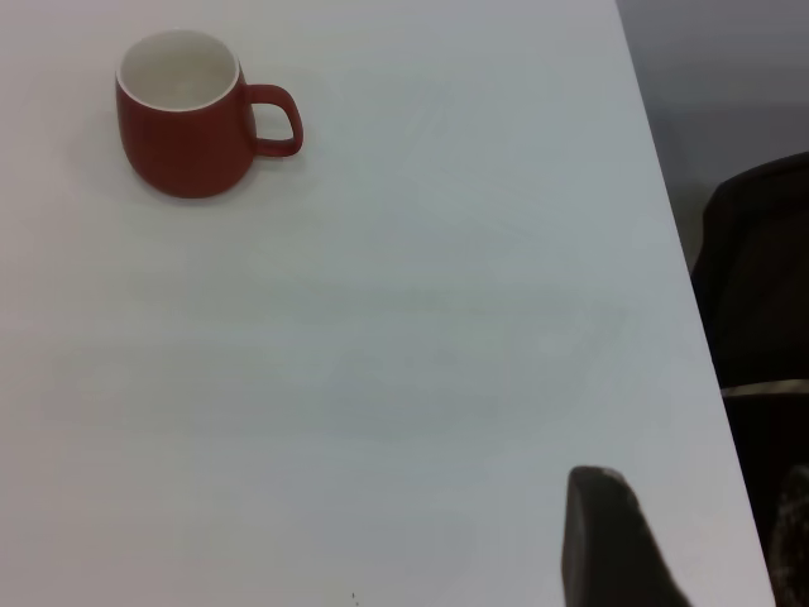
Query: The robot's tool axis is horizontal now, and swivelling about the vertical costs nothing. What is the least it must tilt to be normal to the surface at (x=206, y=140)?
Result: 1 degree
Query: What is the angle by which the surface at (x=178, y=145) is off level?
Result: 88 degrees
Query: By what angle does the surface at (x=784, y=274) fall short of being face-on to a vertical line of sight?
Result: 52 degrees
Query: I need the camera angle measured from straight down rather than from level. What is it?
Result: 32 degrees
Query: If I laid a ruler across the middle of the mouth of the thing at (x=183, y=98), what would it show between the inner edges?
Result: 3 inches
